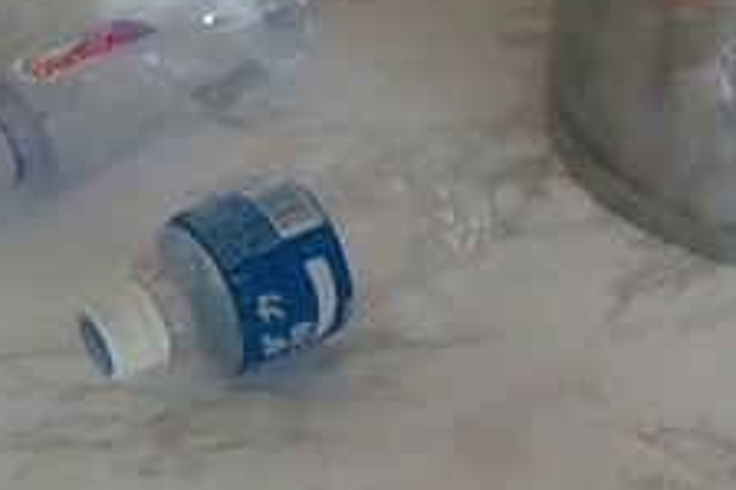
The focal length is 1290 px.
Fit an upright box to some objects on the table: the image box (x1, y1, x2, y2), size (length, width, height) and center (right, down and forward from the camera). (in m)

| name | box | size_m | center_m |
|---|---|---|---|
| clear plastic bottle | [79, 128, 496, 381] | [0.225, 0.079, 0.064] | [-0.015, -0.010, 0.522] |

